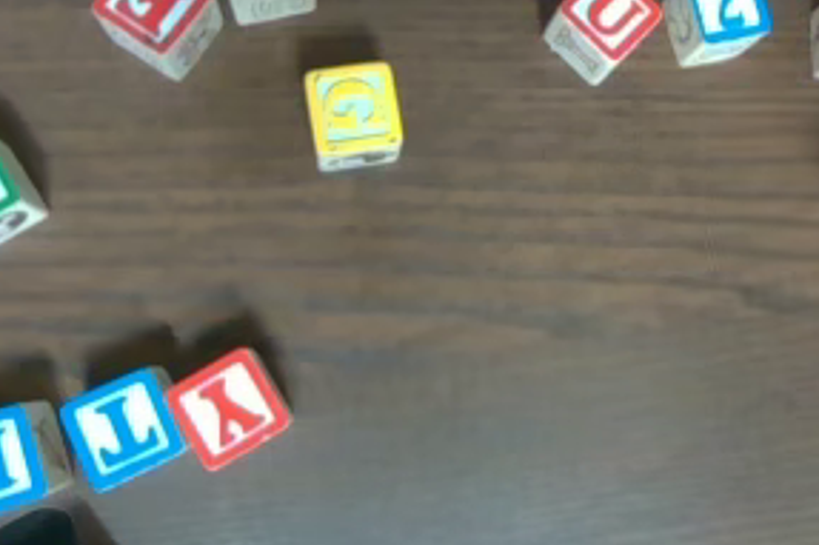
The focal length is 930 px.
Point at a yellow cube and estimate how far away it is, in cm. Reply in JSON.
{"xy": [355, 109], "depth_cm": 32.2}
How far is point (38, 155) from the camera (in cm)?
32.8
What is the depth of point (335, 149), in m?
0.320
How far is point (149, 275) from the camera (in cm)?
33.1
